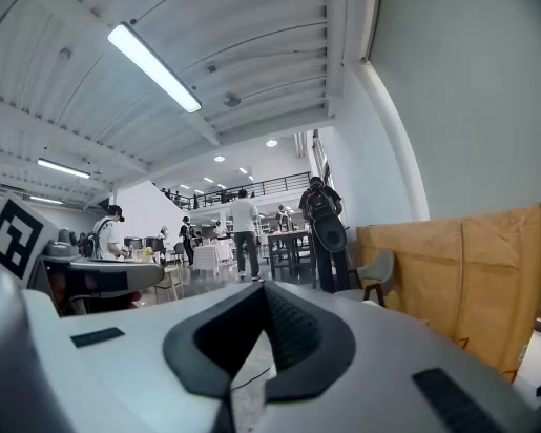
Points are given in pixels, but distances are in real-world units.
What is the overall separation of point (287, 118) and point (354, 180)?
141.1 cm

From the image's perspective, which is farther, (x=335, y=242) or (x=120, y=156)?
(x=120, y=156)

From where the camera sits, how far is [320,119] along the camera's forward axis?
7.061ft

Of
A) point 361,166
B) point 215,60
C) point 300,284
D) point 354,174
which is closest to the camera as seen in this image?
point 215,60

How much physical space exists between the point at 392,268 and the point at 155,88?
2952 millimetres

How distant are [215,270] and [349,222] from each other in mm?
2831

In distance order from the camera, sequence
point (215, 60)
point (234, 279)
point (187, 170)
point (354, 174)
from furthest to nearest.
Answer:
point (187, 170)
point (234, 279)
point (354, 174)
point (215, 60)

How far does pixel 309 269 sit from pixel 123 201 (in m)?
4.97

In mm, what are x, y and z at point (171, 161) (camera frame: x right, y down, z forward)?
(-1970, -1083, 2717)

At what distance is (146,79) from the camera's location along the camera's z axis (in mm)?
1076

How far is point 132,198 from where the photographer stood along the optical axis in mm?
3633

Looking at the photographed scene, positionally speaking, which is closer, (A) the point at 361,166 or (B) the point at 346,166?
(A) the point at 361,166

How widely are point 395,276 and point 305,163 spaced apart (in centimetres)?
427.3

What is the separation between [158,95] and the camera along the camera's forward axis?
4.423 ft

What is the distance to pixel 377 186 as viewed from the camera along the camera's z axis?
1.38 m

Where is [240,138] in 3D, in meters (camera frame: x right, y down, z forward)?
(-0.500, -1.299, 2.415)

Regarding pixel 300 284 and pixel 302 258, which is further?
pixel 302 258

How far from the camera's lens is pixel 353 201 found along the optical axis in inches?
84.57

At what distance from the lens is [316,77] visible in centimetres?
155.5

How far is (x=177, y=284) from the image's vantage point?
232.9cm

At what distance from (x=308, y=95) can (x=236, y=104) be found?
44.26 inches

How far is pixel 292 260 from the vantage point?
9.100ft

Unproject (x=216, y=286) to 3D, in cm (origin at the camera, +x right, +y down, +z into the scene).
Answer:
(-93.4, 125.2, 262.2)
